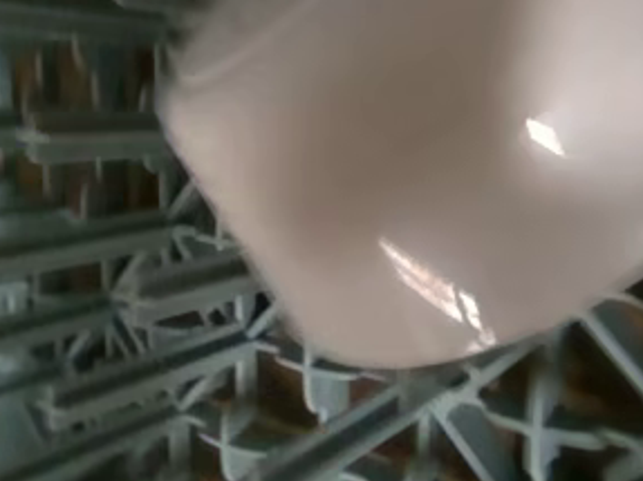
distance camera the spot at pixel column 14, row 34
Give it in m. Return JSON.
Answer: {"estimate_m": 0.321}
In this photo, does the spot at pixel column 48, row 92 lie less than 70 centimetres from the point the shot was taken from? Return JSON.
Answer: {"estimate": true}
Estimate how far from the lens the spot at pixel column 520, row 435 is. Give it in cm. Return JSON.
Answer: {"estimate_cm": 20.6}
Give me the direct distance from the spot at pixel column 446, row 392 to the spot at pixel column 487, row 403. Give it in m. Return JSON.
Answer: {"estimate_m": 0.012}
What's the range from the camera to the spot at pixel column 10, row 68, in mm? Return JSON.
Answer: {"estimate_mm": 331}
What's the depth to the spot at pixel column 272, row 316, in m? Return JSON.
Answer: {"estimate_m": 0.251}
